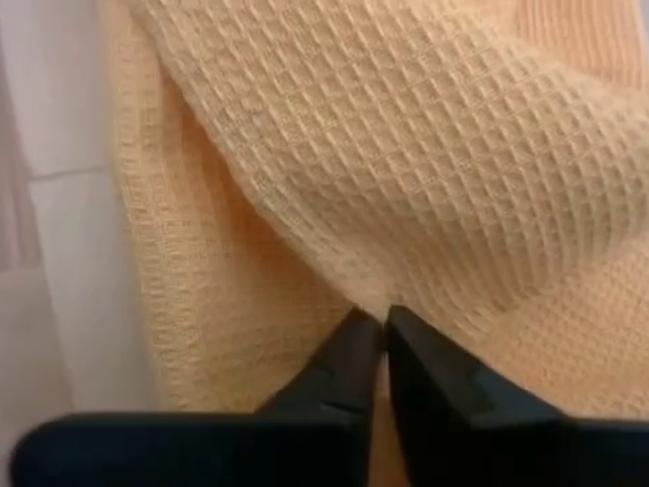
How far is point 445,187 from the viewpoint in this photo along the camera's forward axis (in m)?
0.092

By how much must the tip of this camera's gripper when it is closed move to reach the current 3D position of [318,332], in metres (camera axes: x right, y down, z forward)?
(-0.017, 0.003, 0.001)

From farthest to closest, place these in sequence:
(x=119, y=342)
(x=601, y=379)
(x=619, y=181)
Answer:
(x=601, y=379) > (x=119, y=342) > (x=619, y=181)

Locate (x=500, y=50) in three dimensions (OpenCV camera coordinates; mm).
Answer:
(36, -39, 87)

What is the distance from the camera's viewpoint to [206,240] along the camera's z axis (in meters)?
0.106

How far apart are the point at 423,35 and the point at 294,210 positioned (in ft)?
0.149

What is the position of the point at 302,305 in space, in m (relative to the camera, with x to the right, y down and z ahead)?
(-0.006, 0.016, 0.110)

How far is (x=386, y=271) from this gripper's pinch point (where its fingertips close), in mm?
13

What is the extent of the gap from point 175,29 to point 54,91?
1.64 inches

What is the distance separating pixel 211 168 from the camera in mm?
109

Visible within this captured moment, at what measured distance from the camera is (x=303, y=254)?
102 mm

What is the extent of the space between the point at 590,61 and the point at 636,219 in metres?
0.084

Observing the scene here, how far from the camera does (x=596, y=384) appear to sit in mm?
128

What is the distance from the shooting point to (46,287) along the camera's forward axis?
107mm

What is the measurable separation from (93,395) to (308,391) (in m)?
0.070

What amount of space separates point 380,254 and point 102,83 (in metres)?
0.086

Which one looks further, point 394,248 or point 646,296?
point 646,296

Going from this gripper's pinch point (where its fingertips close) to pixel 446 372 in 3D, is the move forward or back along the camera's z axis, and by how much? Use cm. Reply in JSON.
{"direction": "back", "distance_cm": 4.0}

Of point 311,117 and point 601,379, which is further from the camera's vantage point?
point 601,379

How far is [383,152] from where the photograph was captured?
0.301 ft

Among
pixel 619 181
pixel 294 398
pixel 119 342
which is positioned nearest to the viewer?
pixel 294 398

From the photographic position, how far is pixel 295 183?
0.096m

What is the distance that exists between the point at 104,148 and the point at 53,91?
0.063 ft

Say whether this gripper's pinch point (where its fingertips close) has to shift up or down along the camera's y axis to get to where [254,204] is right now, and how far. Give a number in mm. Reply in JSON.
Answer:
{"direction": "up", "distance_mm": 28}

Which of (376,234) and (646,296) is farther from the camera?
(646,296)

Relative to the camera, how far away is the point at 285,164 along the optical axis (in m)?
0.095

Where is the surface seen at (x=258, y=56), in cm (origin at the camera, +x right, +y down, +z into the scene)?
(-1.4, -4.0, 9.3)
